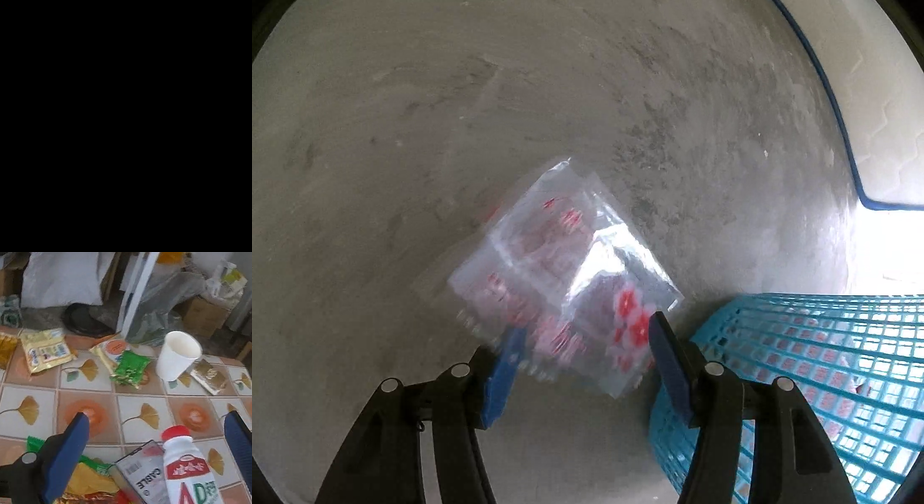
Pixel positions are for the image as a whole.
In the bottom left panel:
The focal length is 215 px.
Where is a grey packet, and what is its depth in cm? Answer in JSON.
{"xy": [143, 480], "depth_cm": 23.5}
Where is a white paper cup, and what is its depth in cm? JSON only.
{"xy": [177, 355], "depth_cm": 37.4}
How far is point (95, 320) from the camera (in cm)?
127.2
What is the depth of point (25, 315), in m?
1.09
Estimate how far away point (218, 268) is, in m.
1.98
